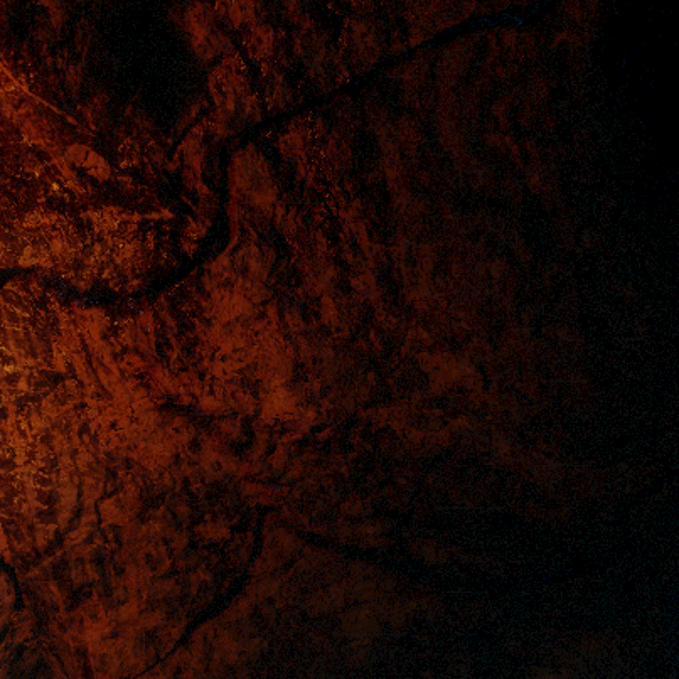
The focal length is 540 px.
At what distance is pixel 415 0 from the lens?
7.54 feet

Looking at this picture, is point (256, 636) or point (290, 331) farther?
point (256, 636)

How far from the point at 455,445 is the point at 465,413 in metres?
0.18

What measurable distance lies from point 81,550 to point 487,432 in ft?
7.45

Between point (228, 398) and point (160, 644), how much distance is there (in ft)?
4.93

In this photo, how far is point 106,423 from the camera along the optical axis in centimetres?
281

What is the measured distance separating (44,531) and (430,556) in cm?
217

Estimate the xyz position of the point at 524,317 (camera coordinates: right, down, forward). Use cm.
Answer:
(85, -9, 256)

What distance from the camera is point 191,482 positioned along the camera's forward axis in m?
2.87

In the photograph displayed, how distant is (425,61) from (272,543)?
251 centimetres

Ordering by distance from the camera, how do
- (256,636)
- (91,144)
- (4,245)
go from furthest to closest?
(256,636) → (4,245) → (91,144)

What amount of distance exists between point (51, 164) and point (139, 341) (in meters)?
0.86

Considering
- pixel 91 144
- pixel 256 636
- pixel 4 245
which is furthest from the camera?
pixel 256 636

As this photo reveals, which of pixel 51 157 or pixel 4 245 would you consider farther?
pixel 4 245

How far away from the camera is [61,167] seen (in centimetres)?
250

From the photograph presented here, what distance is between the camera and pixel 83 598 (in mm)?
2805

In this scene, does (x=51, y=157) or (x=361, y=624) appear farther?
(x=361, y=624)

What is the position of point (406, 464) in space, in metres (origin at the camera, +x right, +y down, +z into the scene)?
(0.35, 0.67, 2.79)

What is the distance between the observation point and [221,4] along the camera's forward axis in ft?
7.85

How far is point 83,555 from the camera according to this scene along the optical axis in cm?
281

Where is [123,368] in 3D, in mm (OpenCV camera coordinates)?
(-1108, 158, 2731)

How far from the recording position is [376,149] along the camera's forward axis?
2.56m

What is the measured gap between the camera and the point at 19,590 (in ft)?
9.82
